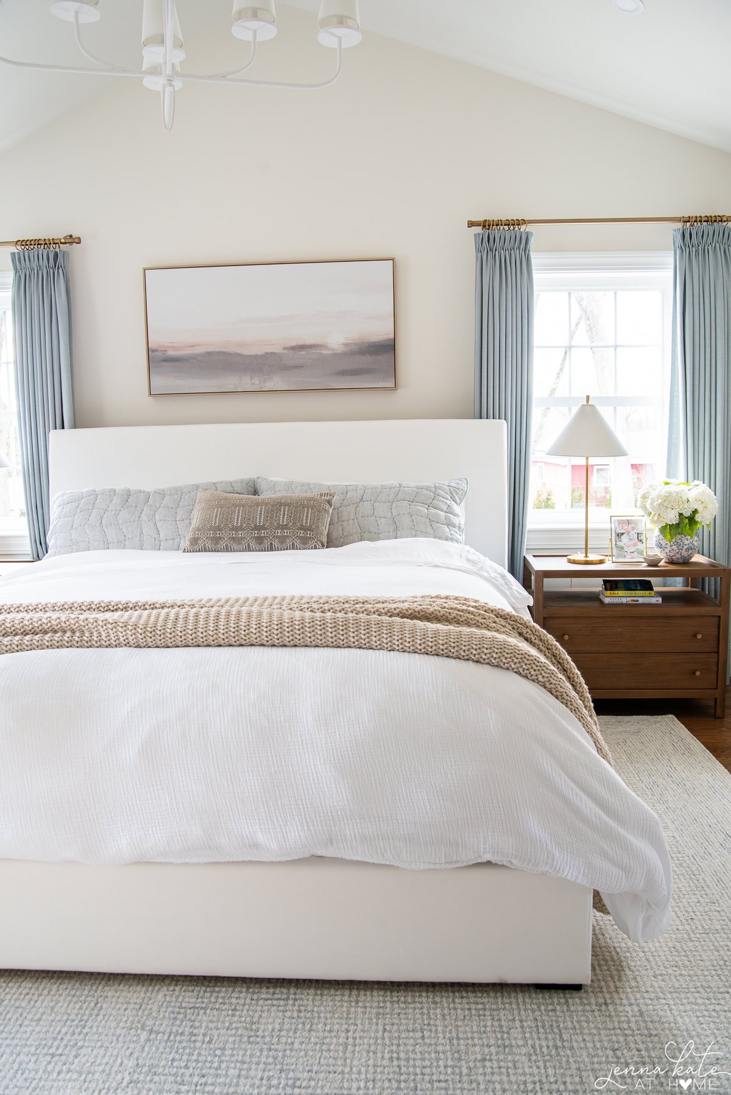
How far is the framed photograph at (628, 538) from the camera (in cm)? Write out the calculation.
Edges: (628, 515), (628, 560)
True size ≈ 20.1 cm
Size in the image = 560 - 515 = 45 px
Focal length ≈ 810 px
Distance from the camera = focal length * true size / size in the image = 810 * 20.1 / 45 = 361.8 cm
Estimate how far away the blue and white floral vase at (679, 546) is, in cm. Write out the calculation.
Edges: (654, 545), (699, 545)
True size ≈ 19.3 cm
Size in the image = 699 - 654 = 45 px
Distance from the camera = focal length * true size / size in the image = 810 * 19.3 / 45 = 347.4 cm
